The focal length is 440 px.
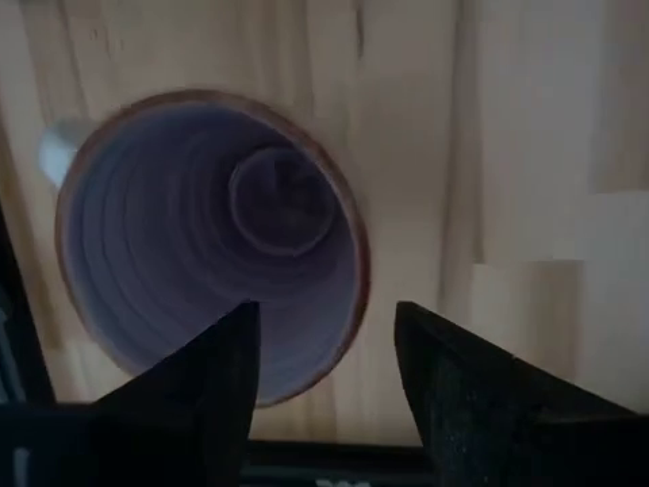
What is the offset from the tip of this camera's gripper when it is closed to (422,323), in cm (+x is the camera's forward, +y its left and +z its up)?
(-1.8, -1.7, 0.4)

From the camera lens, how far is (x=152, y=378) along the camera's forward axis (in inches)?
2.55

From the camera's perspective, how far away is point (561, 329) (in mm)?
204

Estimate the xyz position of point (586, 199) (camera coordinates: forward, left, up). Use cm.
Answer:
(18.9, -10.9, 1.8)

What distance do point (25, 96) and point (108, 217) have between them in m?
0.147

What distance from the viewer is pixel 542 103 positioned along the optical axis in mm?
182

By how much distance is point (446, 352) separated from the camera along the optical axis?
8.1 cm

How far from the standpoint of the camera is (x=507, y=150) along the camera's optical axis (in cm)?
18.9

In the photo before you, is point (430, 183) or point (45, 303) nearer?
point (430, 183)

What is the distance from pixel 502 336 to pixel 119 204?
175mm

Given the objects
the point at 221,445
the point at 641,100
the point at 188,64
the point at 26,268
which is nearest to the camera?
the point at 221,445

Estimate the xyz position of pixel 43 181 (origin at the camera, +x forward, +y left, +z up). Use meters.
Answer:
(0.225, 0.151, 0.033)

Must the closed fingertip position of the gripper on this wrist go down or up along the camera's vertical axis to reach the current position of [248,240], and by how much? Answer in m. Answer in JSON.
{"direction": "up", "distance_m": 0.022}

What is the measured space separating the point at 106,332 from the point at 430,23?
0.167 meters

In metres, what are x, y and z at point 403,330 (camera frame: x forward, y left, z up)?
(0.101, -0.018, -0.020)

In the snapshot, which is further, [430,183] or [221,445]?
[430,183]

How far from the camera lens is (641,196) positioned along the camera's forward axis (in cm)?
18.6

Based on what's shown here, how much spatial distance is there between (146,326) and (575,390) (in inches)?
4.29

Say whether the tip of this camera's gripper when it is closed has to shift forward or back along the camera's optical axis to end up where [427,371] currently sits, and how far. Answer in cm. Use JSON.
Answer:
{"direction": "back", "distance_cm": 2.1}

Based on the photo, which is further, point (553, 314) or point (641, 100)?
point (553, 314)

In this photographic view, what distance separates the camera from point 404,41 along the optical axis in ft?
0.602

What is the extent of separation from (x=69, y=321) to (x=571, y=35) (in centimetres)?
28.3

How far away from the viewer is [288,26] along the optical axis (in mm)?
189

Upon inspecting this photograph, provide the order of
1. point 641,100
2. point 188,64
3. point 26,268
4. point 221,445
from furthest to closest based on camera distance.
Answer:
point 26,268 > point 188,64 > point 641,100 > point 221,445

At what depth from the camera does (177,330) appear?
13.3 centimetres

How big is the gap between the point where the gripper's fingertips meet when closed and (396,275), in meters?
0.105

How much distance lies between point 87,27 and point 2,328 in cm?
16.7
